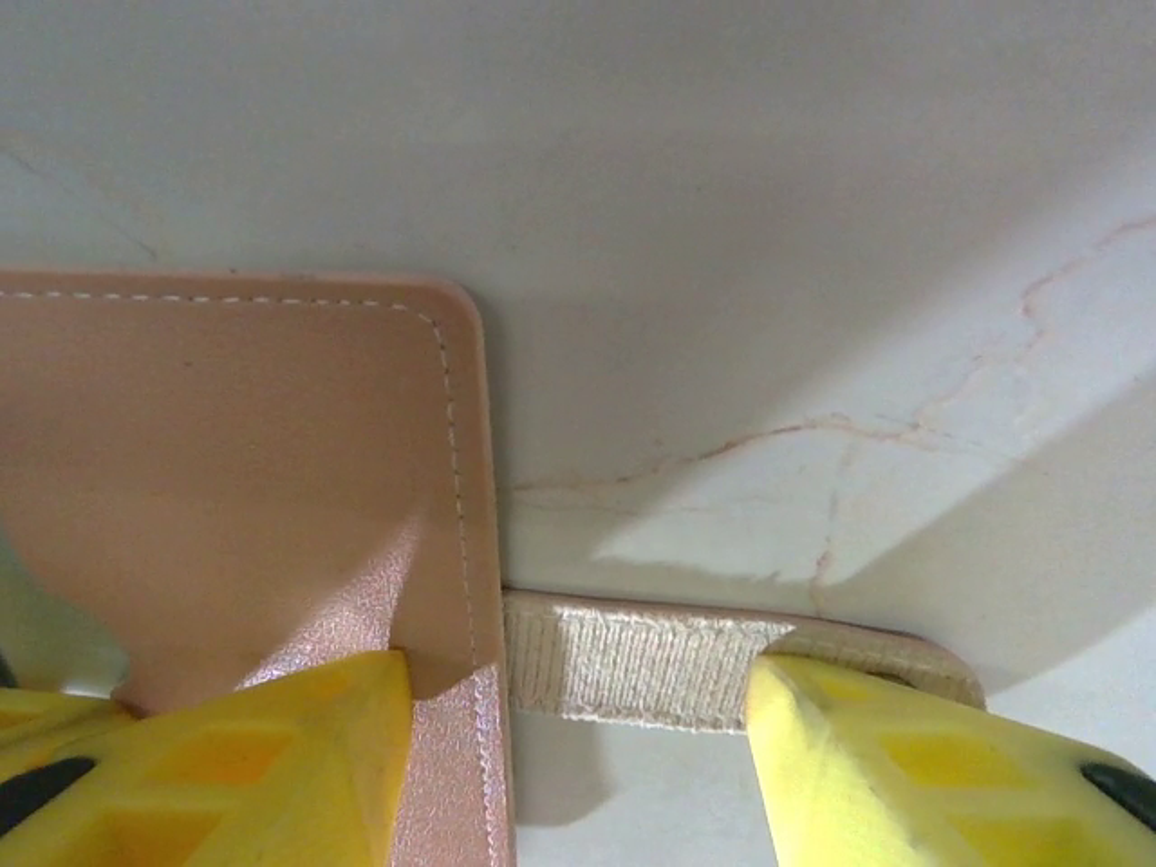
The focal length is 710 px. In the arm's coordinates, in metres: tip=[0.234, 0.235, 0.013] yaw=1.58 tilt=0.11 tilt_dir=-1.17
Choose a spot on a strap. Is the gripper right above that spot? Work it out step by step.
Strap: at (633, 665)
Going straight down, the gripper lands at: (585, 678)
Offset right in the picture ~ 0.007 m
Offset up in the picture ~ 0.004 m
Picture right, in the arm's axes = (cos(yaw), sin(yaw)) = (cos(1.58), sin(1.58)) = (-0.009, 1.000)
Picture up, in the arm's axes = (-sin(yaw), cos(yaw)) = (-1.000, -0.009)
Move = offset right * picture right + offset up * picture up = 0.007 * (-0.009, 1.000) + 0.004 * (-1.000, -0.009) = (-0.004, 0.007) m
New position = tip + move = (0.234, 0.235) + (-0.004, 0.007) = (0.230, 0.242) m
Distance to move = sqrt((-0.004)**2 + 0.007**2) = 0.008 m
Lined up (within 0.02 m)? 0.008 < 0.02, so yes
